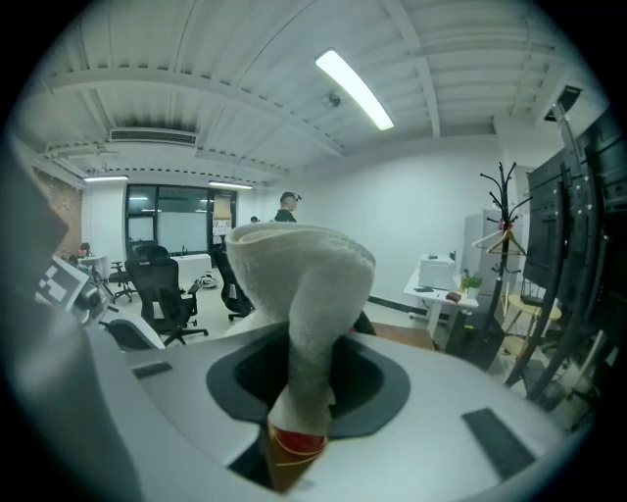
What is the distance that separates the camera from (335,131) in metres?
2.09

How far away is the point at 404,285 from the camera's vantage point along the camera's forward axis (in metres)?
2.05

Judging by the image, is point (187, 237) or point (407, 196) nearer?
point (407, 196)

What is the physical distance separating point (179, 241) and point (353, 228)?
450.4cm

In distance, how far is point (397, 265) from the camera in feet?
6.95

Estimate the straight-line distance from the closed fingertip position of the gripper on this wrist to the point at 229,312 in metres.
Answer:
2.39

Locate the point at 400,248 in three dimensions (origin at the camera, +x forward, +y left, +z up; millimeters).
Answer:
(2072, -1353, -1)

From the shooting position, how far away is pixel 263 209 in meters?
4.62

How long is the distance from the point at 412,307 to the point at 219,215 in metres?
5.09

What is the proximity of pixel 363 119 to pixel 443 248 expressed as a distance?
2.18 m

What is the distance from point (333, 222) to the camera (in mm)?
2868

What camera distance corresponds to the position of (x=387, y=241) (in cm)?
220.0

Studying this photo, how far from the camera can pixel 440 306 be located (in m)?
0.93

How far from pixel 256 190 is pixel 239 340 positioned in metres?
5.00

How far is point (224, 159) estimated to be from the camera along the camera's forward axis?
8.652ft

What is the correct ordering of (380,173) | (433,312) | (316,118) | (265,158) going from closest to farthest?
(433,312), (316,118), (380,173), (265,158)

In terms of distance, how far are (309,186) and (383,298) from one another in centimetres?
278.0

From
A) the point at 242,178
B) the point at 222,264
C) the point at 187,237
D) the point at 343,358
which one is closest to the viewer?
the point at 343,358

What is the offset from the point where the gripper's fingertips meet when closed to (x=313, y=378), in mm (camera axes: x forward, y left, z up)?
(-29, -8, -32)

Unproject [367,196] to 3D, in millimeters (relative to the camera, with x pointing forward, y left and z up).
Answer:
(2360, -952, 891)

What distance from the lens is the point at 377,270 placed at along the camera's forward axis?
234.0cm

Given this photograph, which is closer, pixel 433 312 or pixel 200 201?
pixel 433 312

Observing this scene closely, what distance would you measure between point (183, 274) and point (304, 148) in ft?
12.62

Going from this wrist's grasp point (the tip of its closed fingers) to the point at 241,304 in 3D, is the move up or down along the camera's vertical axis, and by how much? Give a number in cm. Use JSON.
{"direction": "down", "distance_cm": 54.1}

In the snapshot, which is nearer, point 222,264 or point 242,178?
point 222,264

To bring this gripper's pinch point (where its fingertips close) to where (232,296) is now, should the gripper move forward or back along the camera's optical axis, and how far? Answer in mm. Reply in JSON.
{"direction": "forward", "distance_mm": 1339}

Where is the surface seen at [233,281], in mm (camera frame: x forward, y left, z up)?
(1456, 848, -360)
